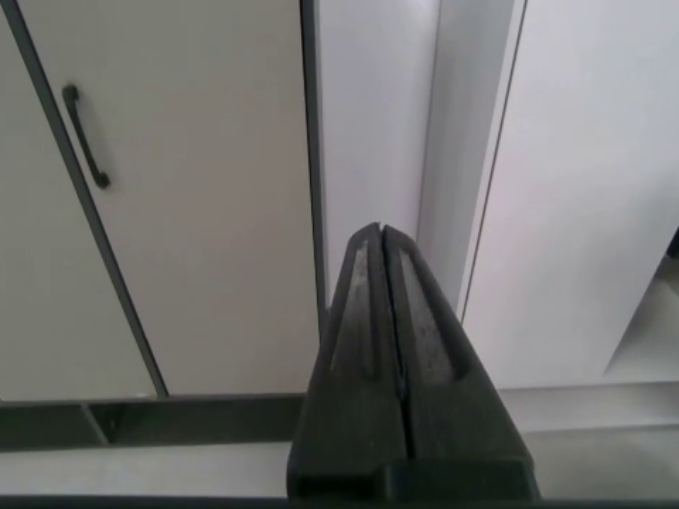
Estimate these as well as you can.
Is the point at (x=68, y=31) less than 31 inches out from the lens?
Yes.

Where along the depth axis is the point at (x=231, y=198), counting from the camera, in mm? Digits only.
561

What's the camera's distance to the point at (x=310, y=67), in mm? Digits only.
469

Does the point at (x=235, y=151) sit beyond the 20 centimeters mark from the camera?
Yes.

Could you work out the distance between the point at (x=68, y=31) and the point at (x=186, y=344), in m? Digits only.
0.446

